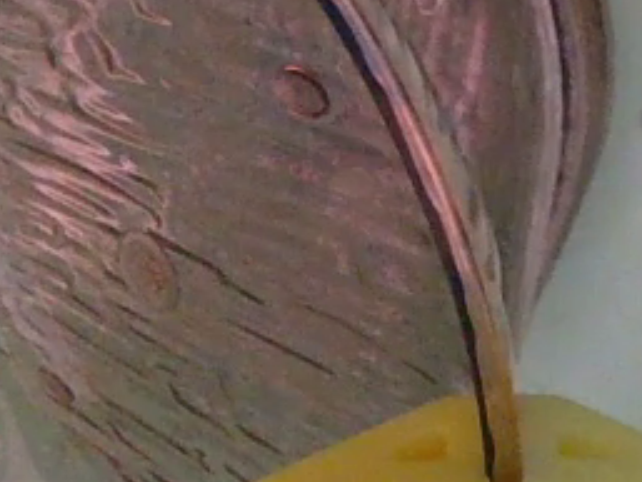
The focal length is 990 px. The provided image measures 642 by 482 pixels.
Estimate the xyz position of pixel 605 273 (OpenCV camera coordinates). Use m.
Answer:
(0.063, 0.008, 0.216)

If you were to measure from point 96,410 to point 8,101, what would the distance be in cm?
5.2

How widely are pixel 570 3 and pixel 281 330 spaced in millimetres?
78

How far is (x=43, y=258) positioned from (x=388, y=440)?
94 millimetres

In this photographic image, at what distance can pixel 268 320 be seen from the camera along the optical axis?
5.86 inches

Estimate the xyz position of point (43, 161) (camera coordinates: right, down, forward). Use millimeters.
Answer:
(-41, -13, 157)

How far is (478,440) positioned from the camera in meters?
0.084

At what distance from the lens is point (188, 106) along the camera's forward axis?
0.144 meters

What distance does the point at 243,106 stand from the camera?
14.1 centimetres

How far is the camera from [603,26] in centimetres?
18.7

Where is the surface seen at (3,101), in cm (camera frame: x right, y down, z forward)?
(-4.7, -2.2, 15.7)

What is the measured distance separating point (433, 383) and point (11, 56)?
7.9 centimetres

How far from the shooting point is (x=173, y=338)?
0.517 ft

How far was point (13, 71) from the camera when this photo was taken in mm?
154

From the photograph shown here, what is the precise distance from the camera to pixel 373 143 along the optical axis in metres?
0.132

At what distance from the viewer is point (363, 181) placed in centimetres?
13.5
